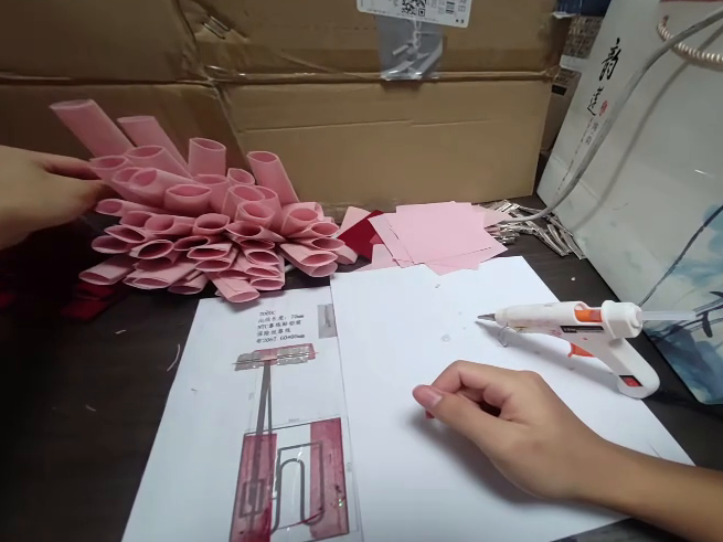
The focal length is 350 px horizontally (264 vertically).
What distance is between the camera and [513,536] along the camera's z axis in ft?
0.54

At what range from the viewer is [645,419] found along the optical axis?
202mm

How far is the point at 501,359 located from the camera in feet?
0.86

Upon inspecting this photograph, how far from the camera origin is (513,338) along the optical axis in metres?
0.28

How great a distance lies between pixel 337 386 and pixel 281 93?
332 mm

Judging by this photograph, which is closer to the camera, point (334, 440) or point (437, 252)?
point (334, 440)

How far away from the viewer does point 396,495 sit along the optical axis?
0.19 meters

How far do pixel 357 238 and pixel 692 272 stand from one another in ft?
1.02

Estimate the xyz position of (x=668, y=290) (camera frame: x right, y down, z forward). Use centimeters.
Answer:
(24.6, 1.9, 23.8)

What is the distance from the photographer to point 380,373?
0.880 ft

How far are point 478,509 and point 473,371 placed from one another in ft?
0.34

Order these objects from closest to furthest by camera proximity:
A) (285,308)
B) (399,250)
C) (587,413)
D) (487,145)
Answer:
(587,413), (285,308), (399,250), (487,145)

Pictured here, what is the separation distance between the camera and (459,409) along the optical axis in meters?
0.17

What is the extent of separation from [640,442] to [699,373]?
83 mm

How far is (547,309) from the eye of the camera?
22.5 cm

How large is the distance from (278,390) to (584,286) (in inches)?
12.07

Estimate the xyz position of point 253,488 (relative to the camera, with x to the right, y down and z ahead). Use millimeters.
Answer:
(-62, 170, 211)

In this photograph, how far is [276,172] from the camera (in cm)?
35.8

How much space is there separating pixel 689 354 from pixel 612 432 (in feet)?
0.33

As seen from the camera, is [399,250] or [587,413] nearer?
[587,413]

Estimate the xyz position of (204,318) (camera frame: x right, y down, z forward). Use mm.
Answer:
(-131, 57, 342)

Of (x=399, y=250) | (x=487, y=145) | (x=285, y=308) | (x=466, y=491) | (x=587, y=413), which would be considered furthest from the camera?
(x=487, y=145)

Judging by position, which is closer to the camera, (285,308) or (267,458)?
(267,458)
